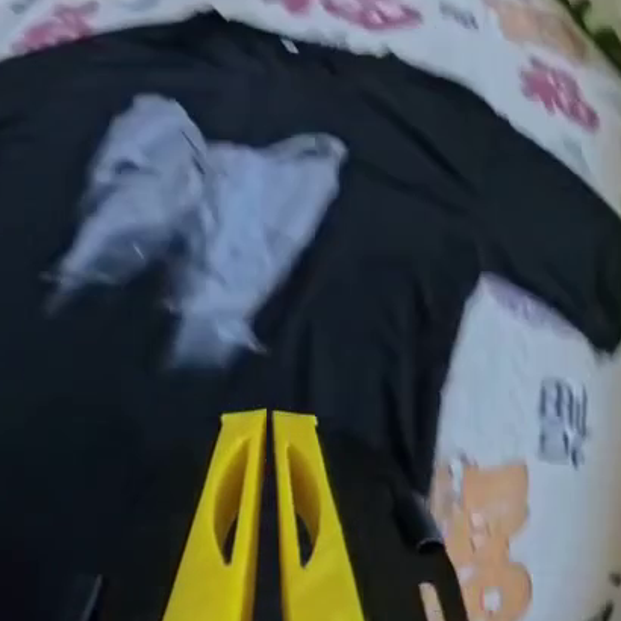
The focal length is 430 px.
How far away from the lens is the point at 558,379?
344 millimetres

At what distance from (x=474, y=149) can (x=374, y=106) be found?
10.9 cm

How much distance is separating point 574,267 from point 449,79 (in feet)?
0.84

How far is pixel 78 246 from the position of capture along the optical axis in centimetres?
34.5

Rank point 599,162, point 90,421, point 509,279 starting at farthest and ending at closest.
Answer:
point 599,162 → point 509,279 → point 90,421

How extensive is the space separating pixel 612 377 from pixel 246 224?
365mm

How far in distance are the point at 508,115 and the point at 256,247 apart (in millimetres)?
349

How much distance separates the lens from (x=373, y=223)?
374 mm

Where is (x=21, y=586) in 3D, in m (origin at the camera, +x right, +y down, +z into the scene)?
(-0.225, 0.200, 0.233)

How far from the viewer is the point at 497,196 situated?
0.41m

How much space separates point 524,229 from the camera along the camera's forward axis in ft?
1.30

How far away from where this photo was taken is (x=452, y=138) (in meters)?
0.43

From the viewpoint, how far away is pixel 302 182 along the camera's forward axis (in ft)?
1.25

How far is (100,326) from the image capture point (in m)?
0.32

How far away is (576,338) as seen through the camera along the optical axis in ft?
1.19

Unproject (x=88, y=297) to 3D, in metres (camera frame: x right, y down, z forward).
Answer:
(-0.181, -0.018, 0.328)

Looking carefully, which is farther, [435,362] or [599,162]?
[599,162]

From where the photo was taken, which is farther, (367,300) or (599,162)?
(599,162)

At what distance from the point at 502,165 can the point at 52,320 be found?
1.484 ft

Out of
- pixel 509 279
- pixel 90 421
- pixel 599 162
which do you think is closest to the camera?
pixel 90 421

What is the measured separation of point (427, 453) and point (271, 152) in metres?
0.29

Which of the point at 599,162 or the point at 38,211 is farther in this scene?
the point at 599,162

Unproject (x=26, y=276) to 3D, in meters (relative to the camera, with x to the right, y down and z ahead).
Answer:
(-0.246, -0.043, 0.332)
